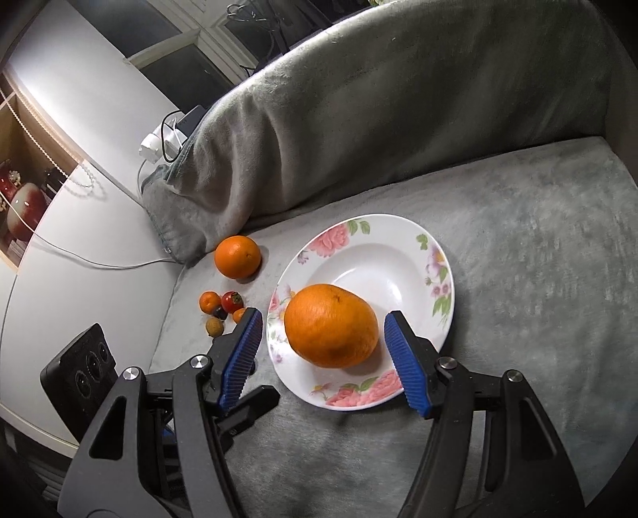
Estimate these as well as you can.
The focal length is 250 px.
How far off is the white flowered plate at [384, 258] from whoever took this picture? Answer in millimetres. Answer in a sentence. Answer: The estimated depth of the white flowered plate at [384, 258] from the camera is 226 mm.
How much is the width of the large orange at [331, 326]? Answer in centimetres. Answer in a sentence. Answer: The large orange at [331, 326] is approximately 6.9 cm in width.
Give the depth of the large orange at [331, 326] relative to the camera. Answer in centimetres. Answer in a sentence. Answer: Looking through the camera, the large orange at [331, 326] is about 15.0 cm away.
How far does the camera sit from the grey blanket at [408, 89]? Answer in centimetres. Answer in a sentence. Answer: The grey blanket at [408, 89] sits 18.8 cm from the camera.
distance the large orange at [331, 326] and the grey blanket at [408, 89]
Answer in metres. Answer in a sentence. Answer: The 3D distance between the large orange at [331, 326] and the grey blanket at [408, 89] comes to 0.222 m.
